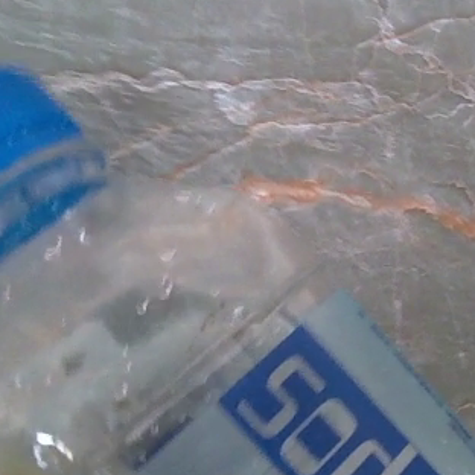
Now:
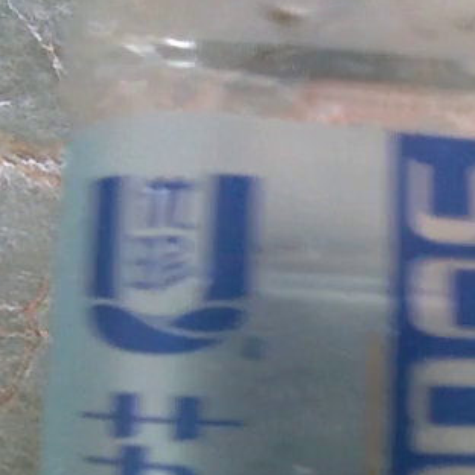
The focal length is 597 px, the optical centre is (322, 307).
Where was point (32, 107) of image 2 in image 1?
hidden
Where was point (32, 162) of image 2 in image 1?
hidden
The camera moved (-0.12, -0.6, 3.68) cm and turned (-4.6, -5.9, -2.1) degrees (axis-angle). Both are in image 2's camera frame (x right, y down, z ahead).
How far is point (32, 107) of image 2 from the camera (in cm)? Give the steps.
Match in image 1: hidden, so can't triangulate
Depth ≈ 9.7 cm
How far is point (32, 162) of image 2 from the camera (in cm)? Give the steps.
Match in image 1: hidden, so can't triangulate
Depth ≈ 9.7 cm
